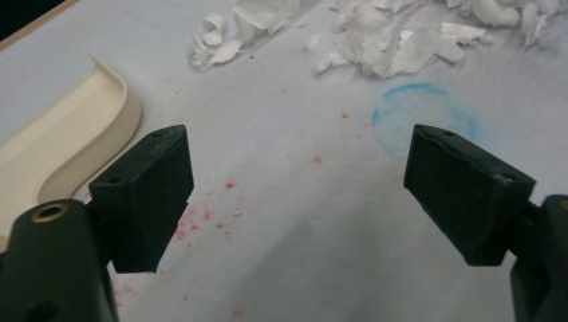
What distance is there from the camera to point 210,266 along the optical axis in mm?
128

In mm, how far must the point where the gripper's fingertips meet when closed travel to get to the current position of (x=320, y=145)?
42

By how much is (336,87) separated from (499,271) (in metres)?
0.112

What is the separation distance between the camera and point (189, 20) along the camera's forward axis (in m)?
0.245

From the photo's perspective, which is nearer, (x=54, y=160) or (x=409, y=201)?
(x=409, y=201)

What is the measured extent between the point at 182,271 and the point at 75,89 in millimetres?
183

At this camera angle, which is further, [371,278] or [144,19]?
[144,19]

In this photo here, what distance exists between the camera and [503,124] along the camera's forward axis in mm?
129

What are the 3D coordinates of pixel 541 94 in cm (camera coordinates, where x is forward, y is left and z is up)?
(13.2, -11.8, 3.1)

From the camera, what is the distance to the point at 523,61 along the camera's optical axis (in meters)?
0.144

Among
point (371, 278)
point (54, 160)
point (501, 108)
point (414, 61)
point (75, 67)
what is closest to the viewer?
point (371, 278)

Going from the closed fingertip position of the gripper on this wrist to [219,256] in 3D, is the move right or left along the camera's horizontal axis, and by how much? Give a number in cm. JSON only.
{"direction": "left", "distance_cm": 3.4}

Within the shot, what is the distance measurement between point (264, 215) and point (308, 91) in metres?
0.077

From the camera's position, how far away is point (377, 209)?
123 mm

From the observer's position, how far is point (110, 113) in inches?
7.87

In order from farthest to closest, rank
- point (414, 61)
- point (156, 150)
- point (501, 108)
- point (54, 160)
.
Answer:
point (54, 160)
point (414, 61)
point (501, 108)
point (156, 150)

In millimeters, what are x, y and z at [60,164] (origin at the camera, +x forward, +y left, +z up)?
(155, 120, -2)

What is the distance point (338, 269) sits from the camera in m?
0.115

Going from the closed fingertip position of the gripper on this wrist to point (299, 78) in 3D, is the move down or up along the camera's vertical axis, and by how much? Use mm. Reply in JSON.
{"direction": "up", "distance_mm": 45}

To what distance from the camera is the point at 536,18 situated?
5.96 inches

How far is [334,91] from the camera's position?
0.163 metres

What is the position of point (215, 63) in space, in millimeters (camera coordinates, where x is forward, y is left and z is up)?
(204, 49, 69)

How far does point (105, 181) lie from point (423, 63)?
0.522ft

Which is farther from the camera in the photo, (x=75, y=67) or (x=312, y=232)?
(x=75, y=67)

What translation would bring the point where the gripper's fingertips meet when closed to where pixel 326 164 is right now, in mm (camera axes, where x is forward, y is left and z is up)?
(33, -16, -6)

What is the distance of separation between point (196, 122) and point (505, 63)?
0.171 m

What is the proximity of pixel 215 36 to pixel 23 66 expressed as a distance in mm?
203
